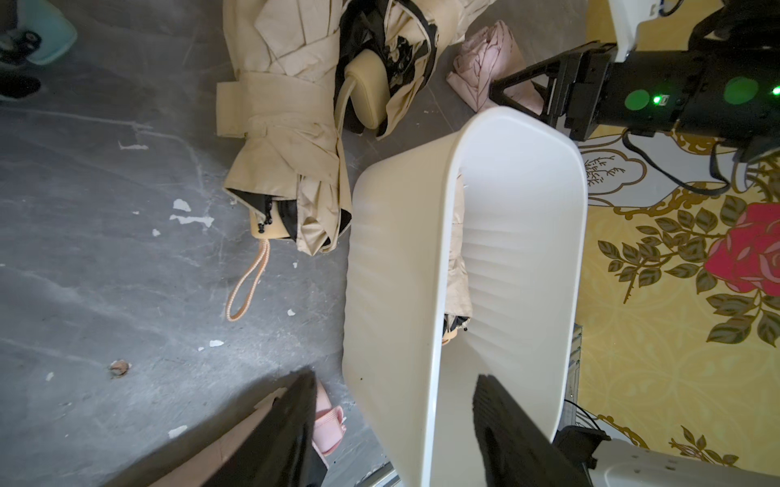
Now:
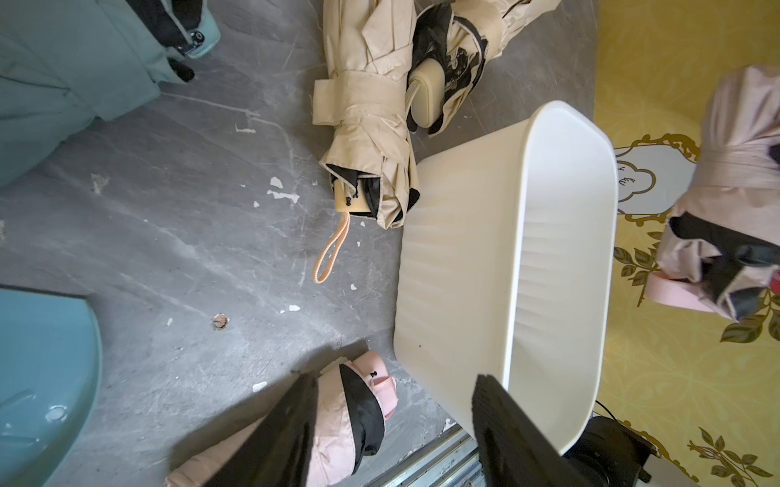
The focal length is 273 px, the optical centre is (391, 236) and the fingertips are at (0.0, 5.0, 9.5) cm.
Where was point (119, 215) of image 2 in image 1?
out of view
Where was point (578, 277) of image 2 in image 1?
[543, 294]
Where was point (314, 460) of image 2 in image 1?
out of view
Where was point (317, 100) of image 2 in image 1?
[220, 107]
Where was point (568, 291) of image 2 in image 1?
[533, 308]
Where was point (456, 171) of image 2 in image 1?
[392, 185]
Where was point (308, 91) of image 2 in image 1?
[218, 94]
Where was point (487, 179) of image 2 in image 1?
[415, 203]
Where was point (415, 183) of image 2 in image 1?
[346, 202]
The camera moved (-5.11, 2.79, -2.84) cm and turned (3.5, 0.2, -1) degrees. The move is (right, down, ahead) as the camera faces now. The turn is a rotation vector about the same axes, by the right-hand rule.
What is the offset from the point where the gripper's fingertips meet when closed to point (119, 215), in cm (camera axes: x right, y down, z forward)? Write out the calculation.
Same point in image 1: out of view, so can't triangulate
Depth by eye: about 16.0 cm
Right of the camera: about -16.1 cm
Down from the camera: about -1.1 cm
From the fingertips = (right, down, depth) - fingertips = (-16.1, -1.1, 16.0) - (0.0, 5.0, 9.5) = (-16.1, -6.1, 6.5) cm
Is that point where the fingertips would close? no
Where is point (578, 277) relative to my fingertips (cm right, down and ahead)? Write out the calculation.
Same point in image 1: (543, 294)
Lens distortion: small
With the camera's turn undone = (543, 294) rotated by (-3.5, -0.2, 1) degrees = (543, 314)
Shift in y = 314 - 277 = 37 px
Pixels from centre = 314 - 236 = 78 px
Depth = (focal length * move down - pixels from centre * move ahead) / shift = (273 * 2.79 - 78 * (-2.84)) / 37 = (761.67 - (-221.52)) / 37 = 983.19 / 37 = 26.6 cm
Right of the camera: about 18.2 cm
Down from the camera: about 3.8 cm
From the fingertips = (right, down, depth) - fingertips = (18.2, 3.8, 26.6) - (0.0, 5.0, 9.5) = (18.2, -1.2, 17.1) cm
Is that point where the fingertips would close? no
